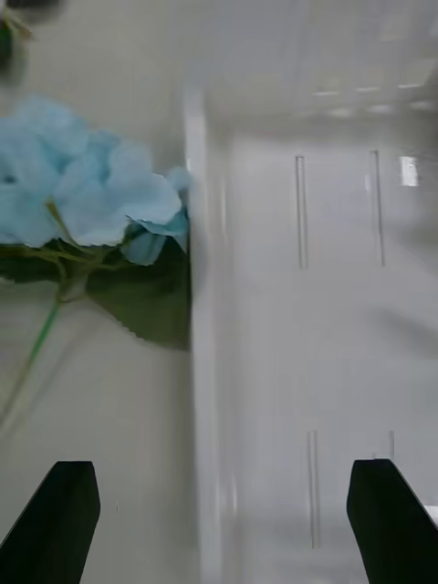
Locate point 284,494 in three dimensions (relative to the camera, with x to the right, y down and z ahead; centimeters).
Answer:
(4.4, 12.8, 22.7)

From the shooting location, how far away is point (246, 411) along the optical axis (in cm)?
23.2

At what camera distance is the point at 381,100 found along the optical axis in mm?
229

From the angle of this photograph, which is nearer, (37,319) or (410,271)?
(410,271)

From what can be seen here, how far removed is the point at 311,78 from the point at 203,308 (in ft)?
0.54

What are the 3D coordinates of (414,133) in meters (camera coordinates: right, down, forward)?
(0.128, -0.102, 0.227)

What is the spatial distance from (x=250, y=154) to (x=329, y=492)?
0.735 feet

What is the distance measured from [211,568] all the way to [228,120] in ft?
0.91

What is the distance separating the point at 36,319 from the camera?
0.834 feet

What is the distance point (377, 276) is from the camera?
0.23m

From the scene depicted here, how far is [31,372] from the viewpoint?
9.97 inches

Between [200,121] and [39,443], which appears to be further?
[39,443]

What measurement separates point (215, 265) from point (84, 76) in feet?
0.55

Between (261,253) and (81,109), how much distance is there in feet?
0.54

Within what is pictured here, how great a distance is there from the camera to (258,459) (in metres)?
0.23

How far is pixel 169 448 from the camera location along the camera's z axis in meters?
0.24

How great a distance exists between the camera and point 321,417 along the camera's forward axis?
0.741ft

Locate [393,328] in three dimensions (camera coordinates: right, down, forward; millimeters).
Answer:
(112, 22, 223)

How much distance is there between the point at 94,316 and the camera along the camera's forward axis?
0.25 meters

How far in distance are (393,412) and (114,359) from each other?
18.5 centimetres
